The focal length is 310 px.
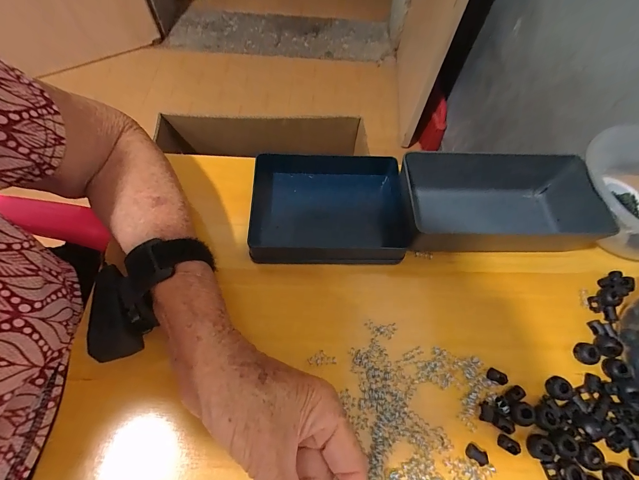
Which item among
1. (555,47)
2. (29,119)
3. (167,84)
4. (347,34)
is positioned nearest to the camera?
(29,119)

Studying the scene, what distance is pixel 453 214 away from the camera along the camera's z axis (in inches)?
13.96

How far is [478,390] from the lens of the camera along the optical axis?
0.250 m

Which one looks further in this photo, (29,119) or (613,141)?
(613,141)

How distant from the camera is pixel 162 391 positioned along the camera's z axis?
0.792 ft

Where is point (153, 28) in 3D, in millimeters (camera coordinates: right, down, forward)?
(-566, -719, 1046)

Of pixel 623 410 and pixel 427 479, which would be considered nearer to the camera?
pixel 427 479

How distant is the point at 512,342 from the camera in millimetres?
273

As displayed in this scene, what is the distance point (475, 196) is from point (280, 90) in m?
1.108

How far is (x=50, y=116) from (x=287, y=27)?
55.35 inches

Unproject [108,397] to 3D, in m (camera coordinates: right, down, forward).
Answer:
(-0.162, 0.121, 0.235)

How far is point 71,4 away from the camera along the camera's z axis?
904 millimetres

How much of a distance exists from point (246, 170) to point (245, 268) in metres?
0.112

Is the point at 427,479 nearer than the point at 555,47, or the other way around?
the point at 427,479

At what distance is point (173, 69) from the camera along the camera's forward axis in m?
1.132

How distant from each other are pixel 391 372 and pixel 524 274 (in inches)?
6.66

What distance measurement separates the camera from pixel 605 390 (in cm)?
25.2

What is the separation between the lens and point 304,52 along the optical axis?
1.322 meters

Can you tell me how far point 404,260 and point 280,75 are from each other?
1.139 meters

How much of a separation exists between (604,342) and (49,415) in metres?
0.444

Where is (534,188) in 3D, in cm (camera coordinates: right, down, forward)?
(23.9, -5.8, 34.1)

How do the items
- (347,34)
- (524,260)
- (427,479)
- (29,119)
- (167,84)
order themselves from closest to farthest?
(29,119)
(427,479)
(524,260)
(167,84)
(347,34)

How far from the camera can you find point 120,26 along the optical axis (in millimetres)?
994
